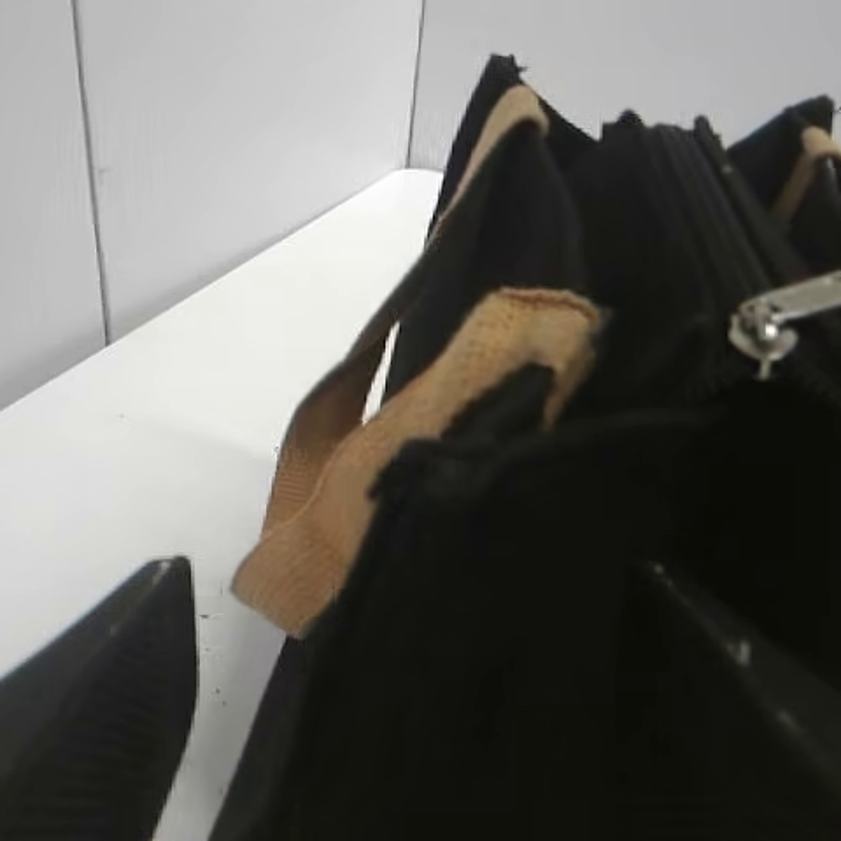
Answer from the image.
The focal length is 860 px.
Q: The zipper seen at <698, 193>: how far in front of the fingers, along the direction the hand points?
A: 5.1 centimetres
Q: I need to point straight at the zipper seen at <698, 193>. How much left/right, how much up/down?
A: right 5.0 centimetres, up 5.1 centimetres
